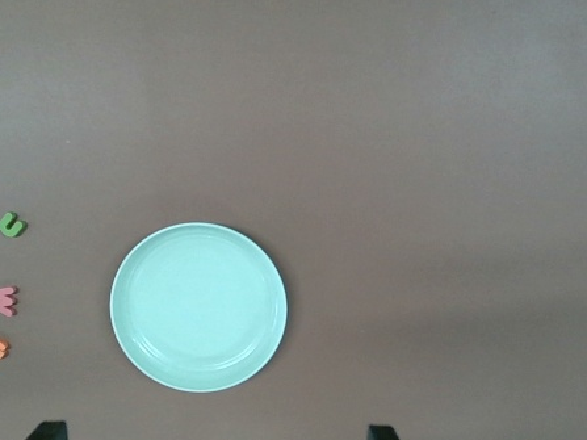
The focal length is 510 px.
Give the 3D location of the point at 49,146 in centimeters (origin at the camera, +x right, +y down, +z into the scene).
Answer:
(-27.2, -8.2, 55.2)

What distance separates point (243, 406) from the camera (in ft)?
1.98

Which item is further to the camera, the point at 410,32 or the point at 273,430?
the point at 273,430

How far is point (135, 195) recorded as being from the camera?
0.56m

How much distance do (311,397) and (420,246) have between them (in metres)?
0.22

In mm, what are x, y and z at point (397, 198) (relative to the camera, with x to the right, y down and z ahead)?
(116, -23, 584)

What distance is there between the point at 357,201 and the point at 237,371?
0.789 feet

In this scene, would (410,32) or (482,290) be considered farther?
(482,290)

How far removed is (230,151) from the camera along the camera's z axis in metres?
0.57

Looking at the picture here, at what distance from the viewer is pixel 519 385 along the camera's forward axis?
2.042 feet

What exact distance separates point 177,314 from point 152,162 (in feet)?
0.58

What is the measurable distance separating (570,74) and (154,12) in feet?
1.48

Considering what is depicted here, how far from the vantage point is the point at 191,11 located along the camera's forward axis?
21.45 inches

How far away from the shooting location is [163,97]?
55.4 centimetres

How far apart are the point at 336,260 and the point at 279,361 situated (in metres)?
0.14

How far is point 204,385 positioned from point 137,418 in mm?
103

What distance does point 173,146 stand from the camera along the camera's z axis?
561 millimetres

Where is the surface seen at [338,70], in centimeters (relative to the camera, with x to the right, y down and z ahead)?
(4.7, -16.0, 56.2)

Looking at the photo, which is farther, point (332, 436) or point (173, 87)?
point (332, 436)

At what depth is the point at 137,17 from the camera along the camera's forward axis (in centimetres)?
54.2

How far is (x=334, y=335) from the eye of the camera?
600 millimetres
